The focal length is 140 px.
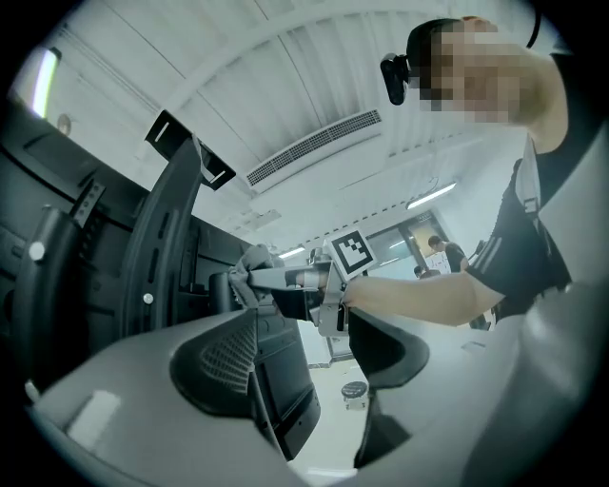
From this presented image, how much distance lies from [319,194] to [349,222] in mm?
1777

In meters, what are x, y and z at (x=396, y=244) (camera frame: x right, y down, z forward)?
(2.343, 0.100, 3.260)

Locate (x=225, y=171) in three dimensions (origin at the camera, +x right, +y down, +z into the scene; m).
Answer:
(-0.232, -0.206, 0.371)

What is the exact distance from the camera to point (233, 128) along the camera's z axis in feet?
3.445

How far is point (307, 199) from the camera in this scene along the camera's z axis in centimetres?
173.6

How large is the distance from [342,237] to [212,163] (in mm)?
391

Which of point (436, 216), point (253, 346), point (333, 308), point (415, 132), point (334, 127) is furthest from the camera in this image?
point (436, 216)

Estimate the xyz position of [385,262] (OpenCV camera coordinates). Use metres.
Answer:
(2.018, 0.541, 3.219)

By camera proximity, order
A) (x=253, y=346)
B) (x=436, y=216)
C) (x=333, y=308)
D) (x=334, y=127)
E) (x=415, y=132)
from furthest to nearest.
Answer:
(x=436, y=216) > (x=415, y=132) > (x=334, y=127) > (x=333, y=308) > (x=253, y=346)

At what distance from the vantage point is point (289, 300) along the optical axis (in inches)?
8.57

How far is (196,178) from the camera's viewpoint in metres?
0.239

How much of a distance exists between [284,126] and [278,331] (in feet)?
5.194

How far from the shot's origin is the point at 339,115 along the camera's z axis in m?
1.147

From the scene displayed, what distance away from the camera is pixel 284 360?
0.388m

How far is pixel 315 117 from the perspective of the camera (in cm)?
114.0

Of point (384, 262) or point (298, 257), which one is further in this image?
point (298, 257)

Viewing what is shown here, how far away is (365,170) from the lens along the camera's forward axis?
58.67 inches

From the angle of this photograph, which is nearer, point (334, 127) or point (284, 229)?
point (334, 127)

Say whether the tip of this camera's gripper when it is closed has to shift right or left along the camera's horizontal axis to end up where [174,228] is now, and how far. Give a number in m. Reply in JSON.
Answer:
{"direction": "left", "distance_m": 0.200}

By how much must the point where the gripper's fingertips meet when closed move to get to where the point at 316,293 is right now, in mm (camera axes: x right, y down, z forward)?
(11, 23, 92)

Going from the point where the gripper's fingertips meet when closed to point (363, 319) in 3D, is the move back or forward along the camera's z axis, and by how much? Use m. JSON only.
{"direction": "back", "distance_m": 0.039}

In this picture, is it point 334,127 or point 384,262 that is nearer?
point 334,127

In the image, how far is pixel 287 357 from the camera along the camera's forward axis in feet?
1.338

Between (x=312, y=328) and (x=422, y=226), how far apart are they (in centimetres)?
366.9

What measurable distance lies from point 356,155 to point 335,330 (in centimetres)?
155.5

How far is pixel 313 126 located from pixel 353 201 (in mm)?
1631

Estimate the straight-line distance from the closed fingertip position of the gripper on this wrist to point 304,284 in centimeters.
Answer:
8.3
